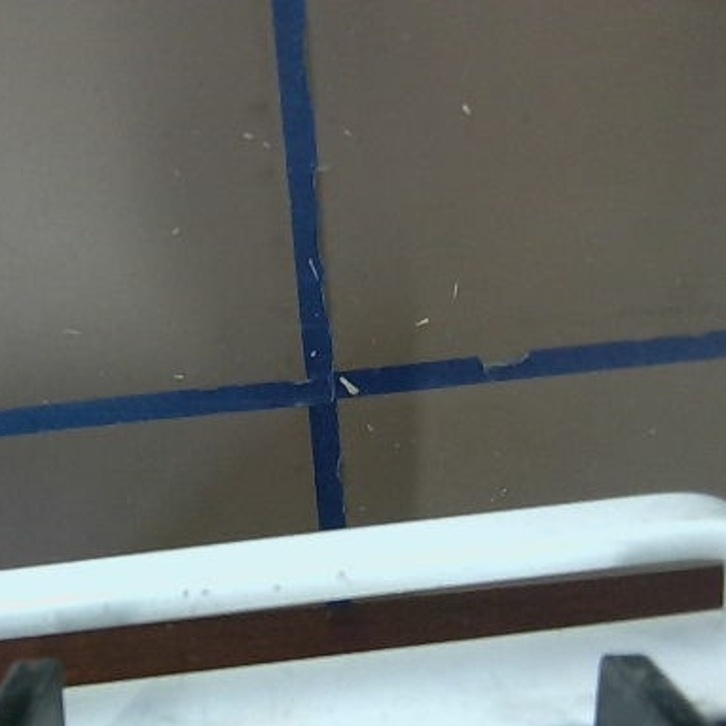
### What is the separation between the fingertips and the white bar handle seen at (325, 567) (cm)? Number only.
1.8

